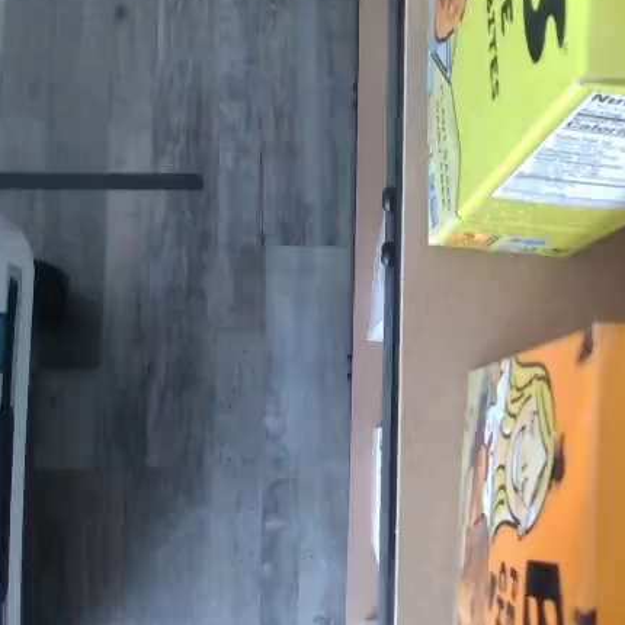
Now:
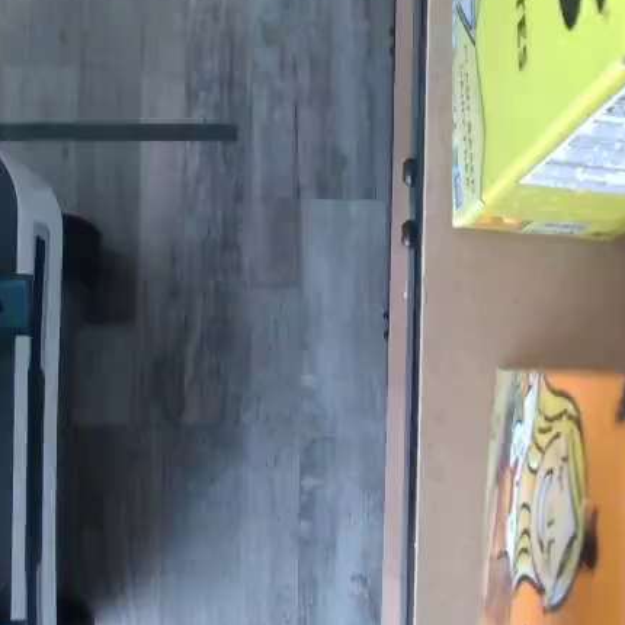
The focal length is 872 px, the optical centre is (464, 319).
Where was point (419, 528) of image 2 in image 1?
[400, 514]
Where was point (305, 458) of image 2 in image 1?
[268, 500]
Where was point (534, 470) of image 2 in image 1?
[507, 435]
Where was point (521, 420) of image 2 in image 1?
[494, 402]
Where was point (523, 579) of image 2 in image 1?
[500, 525]
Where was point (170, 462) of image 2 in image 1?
[132, 507]
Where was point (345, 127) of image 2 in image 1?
[309, 177]
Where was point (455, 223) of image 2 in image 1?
[431, 241]
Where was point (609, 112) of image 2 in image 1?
[568, 127]
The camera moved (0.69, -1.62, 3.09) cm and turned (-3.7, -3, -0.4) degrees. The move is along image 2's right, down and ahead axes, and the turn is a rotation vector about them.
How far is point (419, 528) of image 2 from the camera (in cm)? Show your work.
Match in image 1: (400, 514)
Lens distortion: small
Corrected for the turn = (400, 514) rotated by (3.7, 3, 0.4) degrees = (445, 455)
Parallax in y = 455 - 528 = -73 px
Pixels from centre = 455 - 319 = 136 px
Depth = (focal length * move down - pixels from centre * move ahead) / parallax = (872 * (-1.62) - 136 * 3.09) / (-73) = (-1412.64 - 420.24) / (-73) = -1832.88 / (-73) = 25.1 cm
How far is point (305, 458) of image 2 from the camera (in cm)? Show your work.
Match in image 1: (268, 500)
Lens distortion: small
Corrected for the turn = (268, 500) rotated by (3.7, 3, 0.4) degrees = (316, 439)
Parallax in y = 439 - 458 = -19 px
Pixels from centre = 439 - 319 = 120 px
Depth = (focal length * move down - pixels from centre * move ahead) / parallax = (872 * (-1.62) - 120 * 3.09) / (-19) = (-1412.64 - 370.8) / (-19) = -1783.44 / (-19) = 93.9 cm
